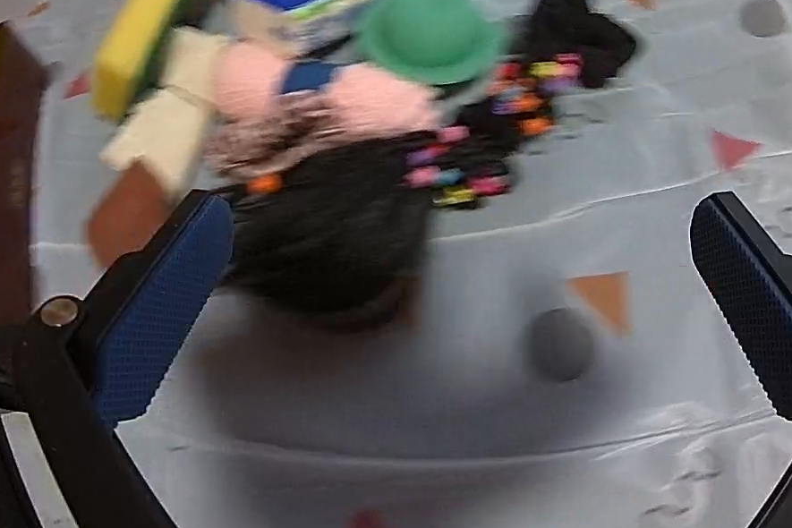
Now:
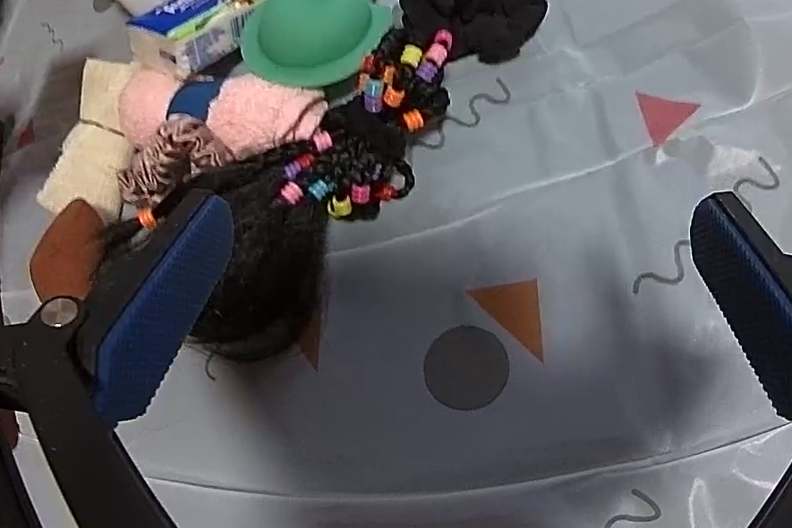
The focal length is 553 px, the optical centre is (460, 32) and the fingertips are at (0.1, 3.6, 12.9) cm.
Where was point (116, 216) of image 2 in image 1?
[185, 183]
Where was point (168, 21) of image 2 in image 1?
out of view
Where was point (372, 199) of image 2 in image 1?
[485, 191]
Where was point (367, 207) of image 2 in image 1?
[478, 198]
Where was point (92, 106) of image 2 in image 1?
[174, 70]
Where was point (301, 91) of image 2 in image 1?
[421, 87]
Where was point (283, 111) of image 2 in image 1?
[404, 102]
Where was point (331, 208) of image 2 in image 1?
[440, 197]
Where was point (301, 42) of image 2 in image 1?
[424, 42]
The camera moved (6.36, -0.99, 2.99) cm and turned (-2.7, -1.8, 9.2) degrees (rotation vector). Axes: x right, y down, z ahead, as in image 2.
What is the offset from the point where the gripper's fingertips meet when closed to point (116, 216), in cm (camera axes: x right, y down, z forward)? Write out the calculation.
In image 1: (185, 183)
Lens distortion: too large to triangulate
Depth: about 24.2 cm
Right of the camera: about -18.5 cm
Down from the camera: about 9.8 cm
From the fingertips = (right, down, depth) - fingertips = (-18.5, 9.8, 24.2) - (0.1, 3.6, 12.9) = (-18.6, 6.2, 11.3) cm
Between the fingers? no
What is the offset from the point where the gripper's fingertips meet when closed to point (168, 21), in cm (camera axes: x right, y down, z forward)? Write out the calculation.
In image 1: out of view, so can't triangulate
Depth: about 25.6 cm
Right of the camera: about -15.1 cm
Down from the camera: about -0.6 cm
From the fingertips = (right, down, depth) - fingertips = (-15.1, -0.6, 25.6) - (0.1, 3.6, 12.9) = (-15.2, -4.2, 12.7) cm
Between the fingers? no
